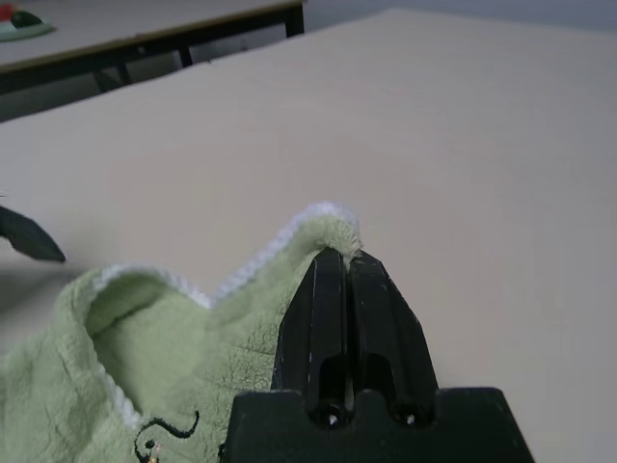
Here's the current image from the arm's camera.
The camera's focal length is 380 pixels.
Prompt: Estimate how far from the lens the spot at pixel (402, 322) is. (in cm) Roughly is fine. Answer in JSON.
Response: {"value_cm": 9}

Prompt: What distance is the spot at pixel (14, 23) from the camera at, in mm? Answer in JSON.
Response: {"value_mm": 1088}

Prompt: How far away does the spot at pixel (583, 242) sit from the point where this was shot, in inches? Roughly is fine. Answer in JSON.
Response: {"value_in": 13}

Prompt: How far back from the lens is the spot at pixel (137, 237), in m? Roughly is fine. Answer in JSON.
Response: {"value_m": 0.35}

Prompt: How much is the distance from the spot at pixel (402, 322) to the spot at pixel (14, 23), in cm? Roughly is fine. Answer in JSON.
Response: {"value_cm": 146}

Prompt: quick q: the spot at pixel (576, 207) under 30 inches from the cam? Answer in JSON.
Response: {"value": true}

